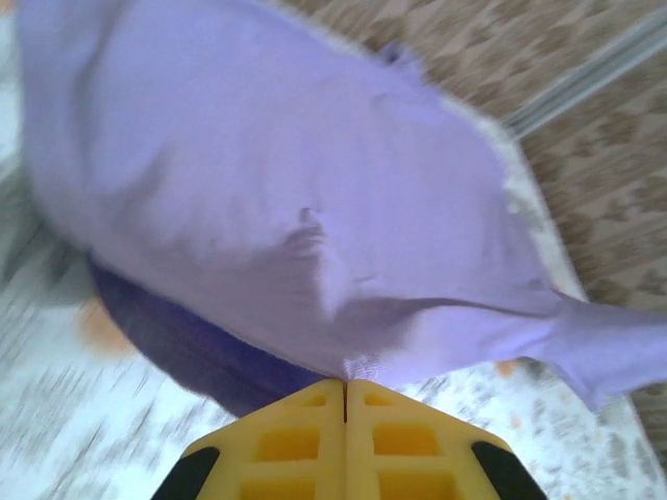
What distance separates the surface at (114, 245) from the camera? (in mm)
230
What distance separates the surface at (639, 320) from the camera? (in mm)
410
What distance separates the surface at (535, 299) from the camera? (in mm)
469
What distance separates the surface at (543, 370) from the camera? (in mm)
521
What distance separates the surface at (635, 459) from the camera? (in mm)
580
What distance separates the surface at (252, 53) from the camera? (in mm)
381
